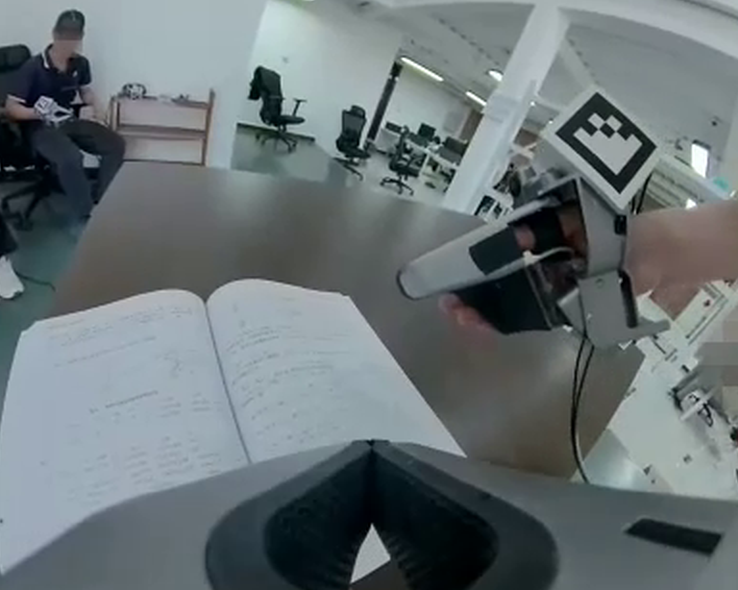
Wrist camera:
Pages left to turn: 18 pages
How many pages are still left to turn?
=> 18 pages
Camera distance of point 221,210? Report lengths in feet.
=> 1.5 ft
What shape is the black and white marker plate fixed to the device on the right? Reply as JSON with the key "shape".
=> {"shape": "square"}
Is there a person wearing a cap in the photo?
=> Yes, there is.
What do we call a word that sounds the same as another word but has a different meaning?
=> Such a word is called a homophone.
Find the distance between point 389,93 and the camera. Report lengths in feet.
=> 18.1 ft
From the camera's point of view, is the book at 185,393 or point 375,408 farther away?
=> Point 375,408
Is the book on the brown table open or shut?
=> The book is lying open.
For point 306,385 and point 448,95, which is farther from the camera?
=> Point 448,95
